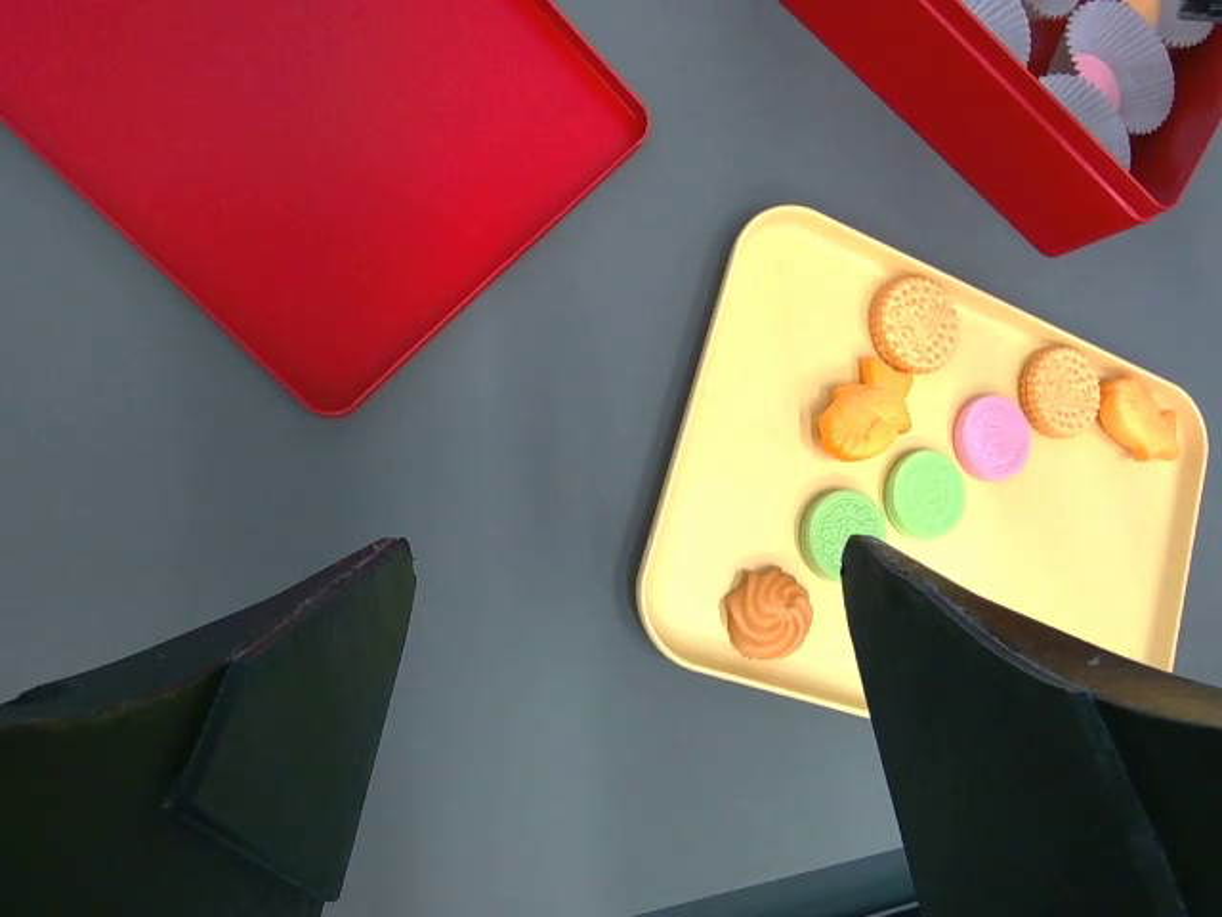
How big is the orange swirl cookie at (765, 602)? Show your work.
True size ~ 4.0 cm
Edges: (759, 570), (777, 658)
Size in the image = sqrt((777 - 759)**2 + (658 - 570)**2) = 90 px
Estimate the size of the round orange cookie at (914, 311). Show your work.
True size ~ 4.8 cm
Edges: (914, 276), (914, 371)
Size in the image = 371 - 276 = 95 px
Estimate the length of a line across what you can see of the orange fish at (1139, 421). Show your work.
True size ~ 2.9 cm
Edges: (1119, 443), (1155, 404)
Size in the image = sqrt((1155 - 1119)**2 + (443 - 404)**2) = 53 px
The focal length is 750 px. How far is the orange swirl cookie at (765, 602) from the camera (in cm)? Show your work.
Depth = focal length * true size / size in the image = 750 * 4.0 / 90 = 33.3 cm
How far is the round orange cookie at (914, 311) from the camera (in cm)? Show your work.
Depth = focal length * true size / size in the image = 750 * 4.8 / 95 = 37.9 cm
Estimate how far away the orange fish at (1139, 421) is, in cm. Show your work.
Depth = focal length * true size / size in the image = 750 * 2.9 / 53 = 41.0 cm
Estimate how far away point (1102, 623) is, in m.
0.404
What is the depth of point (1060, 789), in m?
0.074
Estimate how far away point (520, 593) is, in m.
0.315
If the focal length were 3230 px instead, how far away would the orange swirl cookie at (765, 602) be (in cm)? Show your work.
Depth = focal length * true size / size in the image = 3230 * 4.0 / 90 = 143.6 cm
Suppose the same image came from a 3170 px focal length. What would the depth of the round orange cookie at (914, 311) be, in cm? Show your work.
Depth = focal length * true size / size in the image = 3170 * 4.8 / 95 = 160.2 cm
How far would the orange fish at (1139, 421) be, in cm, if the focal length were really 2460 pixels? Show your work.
Depth = focal length * true size / size in the image = 2460 * 2.9 / 53 = 134.6 cm
